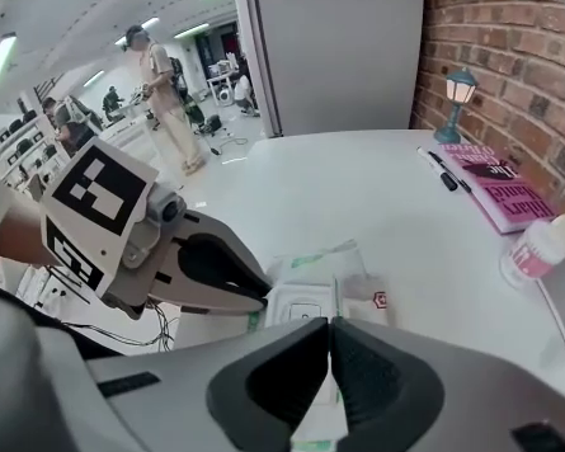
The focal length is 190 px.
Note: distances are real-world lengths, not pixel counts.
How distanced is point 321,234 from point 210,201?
1.671 meters

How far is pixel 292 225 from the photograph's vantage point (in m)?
0.283

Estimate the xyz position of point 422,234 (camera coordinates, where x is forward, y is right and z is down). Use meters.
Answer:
(0.214, 0.185, 0.012)

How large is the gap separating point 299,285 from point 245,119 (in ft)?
11.747

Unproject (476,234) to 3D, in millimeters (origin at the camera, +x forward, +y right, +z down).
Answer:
(184, 269, 13)

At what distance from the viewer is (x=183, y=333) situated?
21.6cm

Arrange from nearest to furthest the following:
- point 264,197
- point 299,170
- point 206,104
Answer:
point 264,197 < point 299,170 < point 206,104

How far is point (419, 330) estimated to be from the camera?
144 mm

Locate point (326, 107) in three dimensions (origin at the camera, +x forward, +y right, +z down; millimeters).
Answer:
(581, 136, -407)

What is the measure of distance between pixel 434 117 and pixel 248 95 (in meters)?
3.281

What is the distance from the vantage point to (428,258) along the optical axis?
19.0 cm

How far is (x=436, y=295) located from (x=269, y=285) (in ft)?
0.596

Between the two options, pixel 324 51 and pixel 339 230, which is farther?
pixel 324 51

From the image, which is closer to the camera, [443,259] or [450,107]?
[443,259]

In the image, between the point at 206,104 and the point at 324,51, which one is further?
the point at 206,104

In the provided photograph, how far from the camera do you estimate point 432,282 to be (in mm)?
170

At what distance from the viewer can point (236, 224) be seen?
1.041 ft

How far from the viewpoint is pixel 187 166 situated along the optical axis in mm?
2153

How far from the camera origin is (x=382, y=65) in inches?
17.40

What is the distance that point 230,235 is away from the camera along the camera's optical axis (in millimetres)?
202

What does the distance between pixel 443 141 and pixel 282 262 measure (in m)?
0.482

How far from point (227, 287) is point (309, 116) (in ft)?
2.094

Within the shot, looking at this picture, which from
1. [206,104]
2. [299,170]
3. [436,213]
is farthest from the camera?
[206,104]
